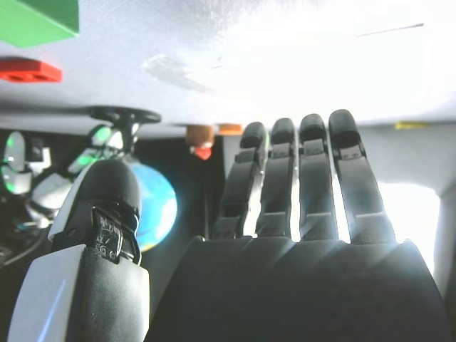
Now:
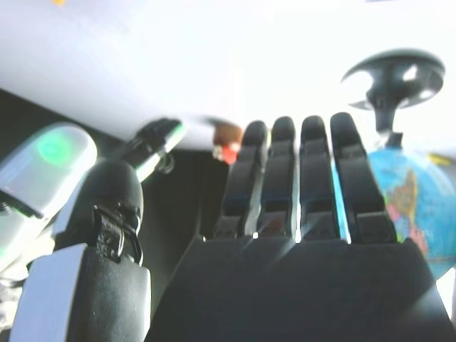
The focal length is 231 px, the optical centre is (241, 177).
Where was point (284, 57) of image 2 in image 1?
[228, 103]
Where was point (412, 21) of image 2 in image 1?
[321, 80]
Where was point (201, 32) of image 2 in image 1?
[149, 102]
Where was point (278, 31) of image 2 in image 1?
[212, 96]
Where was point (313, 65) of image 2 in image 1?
[256, 104]
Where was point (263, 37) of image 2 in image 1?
[202, 99]
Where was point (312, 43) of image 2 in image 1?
[245, 96]
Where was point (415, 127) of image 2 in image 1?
[374, 115]
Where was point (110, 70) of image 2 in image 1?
[88, 122]
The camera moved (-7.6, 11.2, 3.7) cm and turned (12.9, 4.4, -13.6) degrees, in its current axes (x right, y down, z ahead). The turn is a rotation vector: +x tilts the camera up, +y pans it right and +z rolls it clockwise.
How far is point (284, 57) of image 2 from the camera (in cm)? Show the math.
In image 1: (228, 103)
Lens distortion: small
Without the rotation = (228, 103) rotated by (-12.9, -4.4, 13.6) degrees = (222, 154)
Shift in y = 154 − 57 = 97 px
Pixels from centre = 154 − 177 = -23 px
Depth = (focal length × move down − pixels from centre × move ahead) ÷ shift = (231 × 11.2 − (-23) × 3.7) ÷ 97 = (2587.2 − (-85.1)) ÷ 97 = 2672.3 ÷ 97 = 27.5 cm
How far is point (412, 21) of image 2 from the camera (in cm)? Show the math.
In image 1: (321, 80)
Lens distortion: small
Without the rotation = (321, 80) rotated by (-12.9, -4.4, 13.6) degrees = (311, 155)
Shift in y = 155 − 21 = 134 px
Pixels from centre = 155 − 177 = -22 px
Depth = (focal length × move down − pixels from centre × move ahead) ÷ shift = (231 × 11.2 − (-22) × 3.7) ÷ 134 = (2587.2 − (-81.4)) ÷ 134 = 2668.6 ÷ 134 = 19.9 cm
